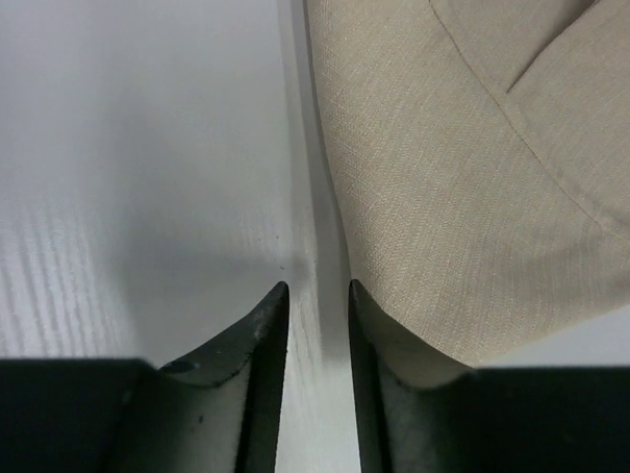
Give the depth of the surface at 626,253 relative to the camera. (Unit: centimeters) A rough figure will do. 25 cm.
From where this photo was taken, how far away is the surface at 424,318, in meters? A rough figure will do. Its depth is about 0.18 m.
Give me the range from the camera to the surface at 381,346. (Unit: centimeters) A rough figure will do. The surface at 381,346 sits about 9 cm away.
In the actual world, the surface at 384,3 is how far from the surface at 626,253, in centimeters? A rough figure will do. Best guess: 21 cm.
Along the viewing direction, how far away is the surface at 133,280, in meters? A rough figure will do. 0.14 m or so.
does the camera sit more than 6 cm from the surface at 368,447 Yes
